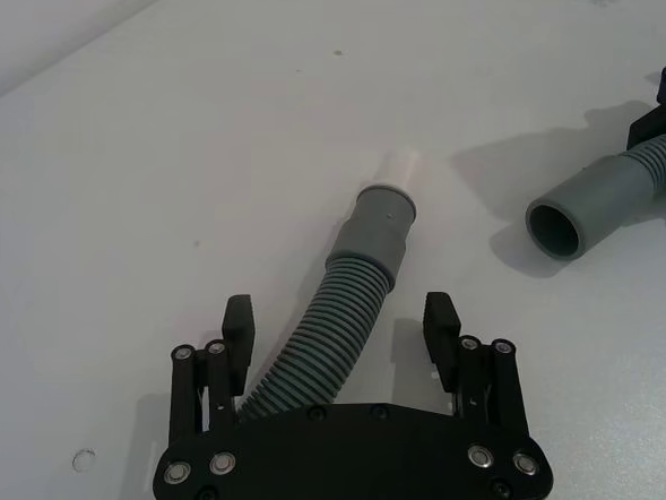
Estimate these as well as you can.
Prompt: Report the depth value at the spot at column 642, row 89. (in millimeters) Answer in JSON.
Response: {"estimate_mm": 280}

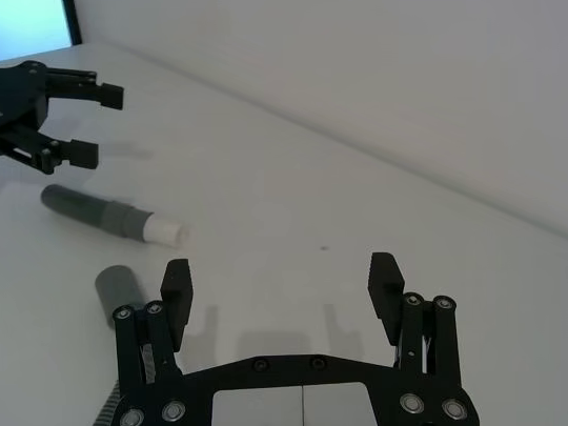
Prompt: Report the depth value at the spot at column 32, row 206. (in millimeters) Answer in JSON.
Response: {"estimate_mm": 372}

